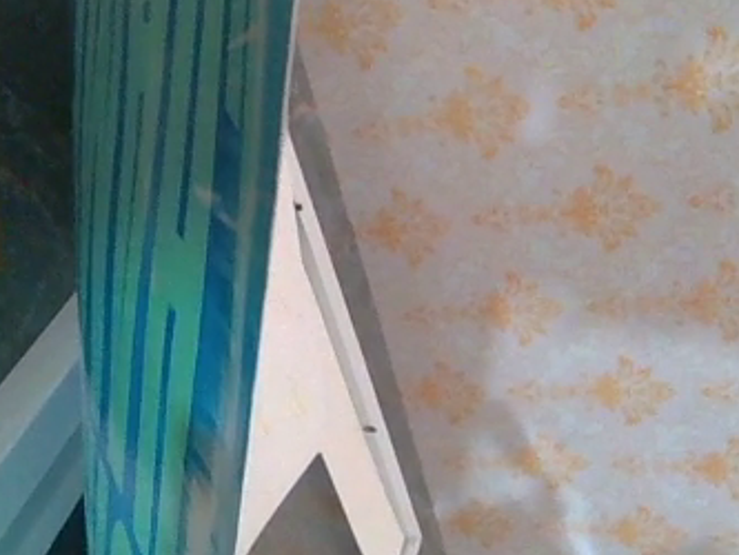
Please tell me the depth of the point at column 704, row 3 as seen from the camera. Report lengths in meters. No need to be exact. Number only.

0.47

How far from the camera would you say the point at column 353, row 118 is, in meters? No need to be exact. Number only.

0.55

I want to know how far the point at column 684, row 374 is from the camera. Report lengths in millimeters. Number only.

607

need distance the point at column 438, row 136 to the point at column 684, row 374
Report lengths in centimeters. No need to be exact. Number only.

23

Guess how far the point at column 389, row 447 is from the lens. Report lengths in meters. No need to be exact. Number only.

0.57

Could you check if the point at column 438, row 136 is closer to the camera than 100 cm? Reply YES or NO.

YES.

